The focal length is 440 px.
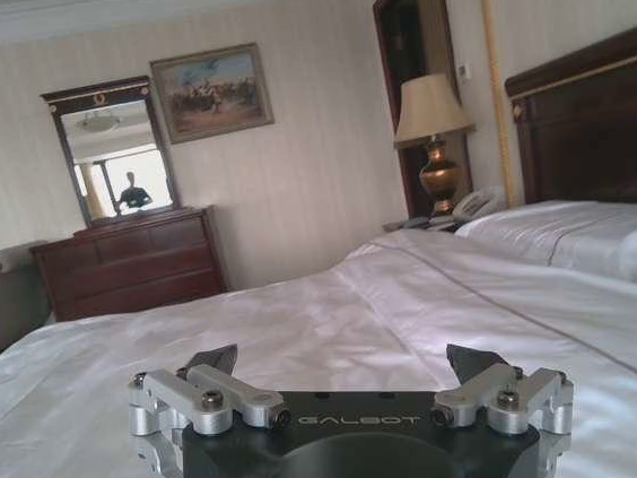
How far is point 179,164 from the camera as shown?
3441 millimetres

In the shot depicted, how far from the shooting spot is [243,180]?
353.1 cm

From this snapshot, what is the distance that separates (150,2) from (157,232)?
5.600ft

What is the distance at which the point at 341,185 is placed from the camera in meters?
3.65

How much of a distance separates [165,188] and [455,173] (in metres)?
2.18

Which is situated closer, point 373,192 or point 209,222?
point 209,222

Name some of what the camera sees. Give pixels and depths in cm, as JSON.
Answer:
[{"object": "white duvet", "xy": [339, 318], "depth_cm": 109.8}]

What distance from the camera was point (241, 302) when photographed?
1480 mm

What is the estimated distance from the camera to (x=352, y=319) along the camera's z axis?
1074 mm

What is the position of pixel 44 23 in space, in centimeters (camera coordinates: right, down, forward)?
(-194.9, -153.7, 318.0)

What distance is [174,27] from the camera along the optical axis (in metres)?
3.31

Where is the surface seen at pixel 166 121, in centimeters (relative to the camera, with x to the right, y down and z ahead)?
(-115.2, -89.1, 337.7)

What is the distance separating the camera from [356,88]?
3.57 m

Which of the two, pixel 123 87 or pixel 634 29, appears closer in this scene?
pixel 634 29

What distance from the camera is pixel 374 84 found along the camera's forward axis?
11.764 feet

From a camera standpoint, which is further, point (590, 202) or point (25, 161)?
point (25, 161)

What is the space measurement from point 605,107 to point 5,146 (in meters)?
3.71

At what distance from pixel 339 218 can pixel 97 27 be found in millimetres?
2283
